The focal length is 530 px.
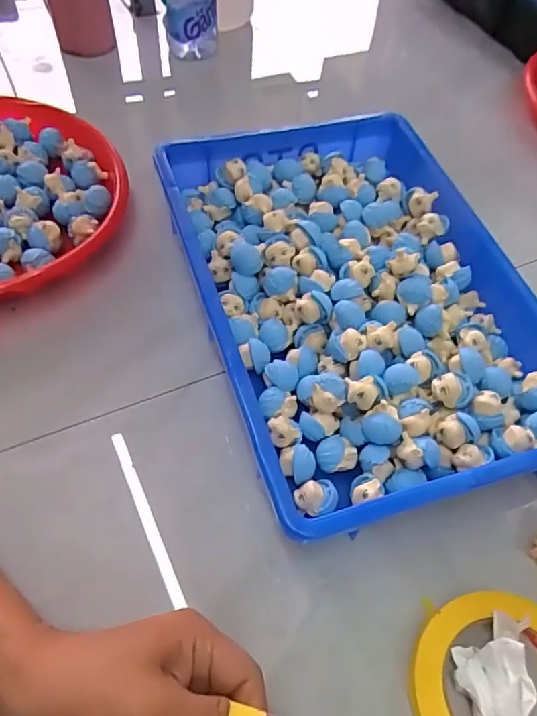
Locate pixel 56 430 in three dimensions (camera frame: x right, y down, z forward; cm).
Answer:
(-15.5, 5.6, 39.1)

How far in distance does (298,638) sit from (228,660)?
0.075 meters

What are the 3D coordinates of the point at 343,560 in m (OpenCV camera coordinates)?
(0.051, 0.137, 0.342)

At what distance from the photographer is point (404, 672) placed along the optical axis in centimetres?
31.7

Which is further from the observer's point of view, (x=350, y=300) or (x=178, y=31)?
(x=178, y=31)

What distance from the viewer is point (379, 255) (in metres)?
0.440

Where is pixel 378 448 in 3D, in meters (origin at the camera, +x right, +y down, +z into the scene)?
(0.077, 0.065, 0.365)

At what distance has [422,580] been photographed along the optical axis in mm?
341

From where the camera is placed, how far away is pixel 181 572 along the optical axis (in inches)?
13.36

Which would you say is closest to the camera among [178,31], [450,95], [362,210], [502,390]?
[502,390]

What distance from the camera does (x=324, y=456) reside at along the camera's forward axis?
1.199ft

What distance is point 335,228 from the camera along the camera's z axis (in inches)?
18.74

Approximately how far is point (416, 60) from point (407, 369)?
50.2 centimetres

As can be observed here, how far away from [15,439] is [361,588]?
0.265m

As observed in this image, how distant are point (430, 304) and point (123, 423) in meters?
0.254

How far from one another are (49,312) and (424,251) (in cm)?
32.5

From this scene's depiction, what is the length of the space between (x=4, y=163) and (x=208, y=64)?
0.442m

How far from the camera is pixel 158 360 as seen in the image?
0.433 meters

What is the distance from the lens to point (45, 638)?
0.244m

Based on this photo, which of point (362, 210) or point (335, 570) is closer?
point (335, 570)

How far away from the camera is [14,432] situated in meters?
0.389

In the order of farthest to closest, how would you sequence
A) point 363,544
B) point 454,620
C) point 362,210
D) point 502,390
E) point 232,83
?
point 232,83, point 362,210, point 502,390, point 363,544, point 454,620

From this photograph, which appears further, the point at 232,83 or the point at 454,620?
the point at 232,83
